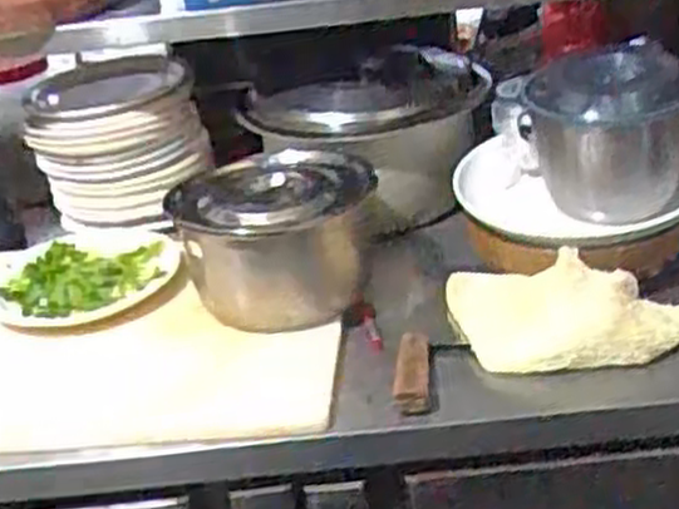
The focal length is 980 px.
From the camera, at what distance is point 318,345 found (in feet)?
3.369

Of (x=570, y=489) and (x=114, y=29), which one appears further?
(x=114, y=29)

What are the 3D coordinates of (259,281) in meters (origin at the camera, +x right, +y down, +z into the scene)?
(-0.083, 0.028, 1.016)

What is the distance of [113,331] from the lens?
106.8 cm

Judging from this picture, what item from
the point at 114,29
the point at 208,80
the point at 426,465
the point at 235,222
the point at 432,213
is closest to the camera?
the point at 426,465

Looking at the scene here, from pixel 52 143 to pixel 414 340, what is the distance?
0.571 meters

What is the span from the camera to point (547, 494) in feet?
3.084

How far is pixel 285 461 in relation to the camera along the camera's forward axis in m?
0.909

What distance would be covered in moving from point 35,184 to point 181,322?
36.6cm

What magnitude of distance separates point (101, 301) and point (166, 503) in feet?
0.916

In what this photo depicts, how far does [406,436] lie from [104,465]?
0.900 ft

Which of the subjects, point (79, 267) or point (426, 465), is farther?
point (79, 267)

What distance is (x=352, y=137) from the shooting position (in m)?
1.170

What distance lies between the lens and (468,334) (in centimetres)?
97.9

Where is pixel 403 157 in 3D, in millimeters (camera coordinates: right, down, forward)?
(78, -118, 1184)

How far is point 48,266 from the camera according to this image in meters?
1.169

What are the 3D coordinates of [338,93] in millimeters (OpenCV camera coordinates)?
(-1, -201, 1221)

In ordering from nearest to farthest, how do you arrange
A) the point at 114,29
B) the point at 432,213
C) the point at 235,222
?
the point at 235,222 → the point at 114,29 → the point at 432,213

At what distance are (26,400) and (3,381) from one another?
0.109 feet

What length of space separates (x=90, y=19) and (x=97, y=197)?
0.263m

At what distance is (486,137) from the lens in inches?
46.47

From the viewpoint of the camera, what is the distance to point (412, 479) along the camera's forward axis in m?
0.922

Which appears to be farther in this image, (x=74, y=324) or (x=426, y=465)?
(x=74, y=324)
